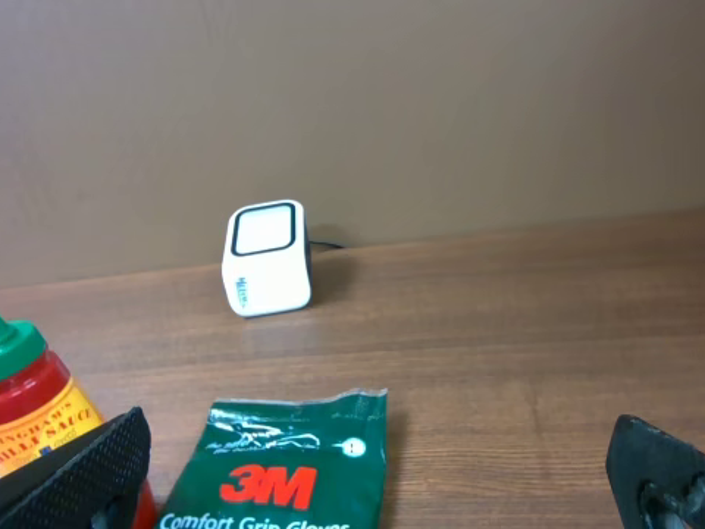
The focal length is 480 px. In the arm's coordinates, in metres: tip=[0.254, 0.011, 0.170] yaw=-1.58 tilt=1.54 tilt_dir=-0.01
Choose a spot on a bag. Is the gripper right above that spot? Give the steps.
Bag: pixel (287, 465)
Going straight down, the gripper lands: below the image
Gap right in the image ~ -0.084 m
Gap up in the image ~ 0.148 m
Image right, in the arm's axes = (cos(yaw), sin(yaw)) = (cos(-1.58), sin(-1.58)) = (-0.009, -1.000)
Image up, in the arm's axes = (-sin(yaw), cos(yaw)) = (1.000, -0.009)
Move = gap right * image right + gap up * image up = -0.084 * (-0.009, -1.000) + 0.148 * (1.000, -0.009) = (0.149, 0.083) m
New position = tip + move = (0.254, 0.011) + (0.149, 0.083) = (0.403, 0.094) m
Distance to move = sqrt(0.149**2 + 0.083**2) = 0.171 m
Lined up (within 0.02 m)? 0.171 >= 0.02, so no
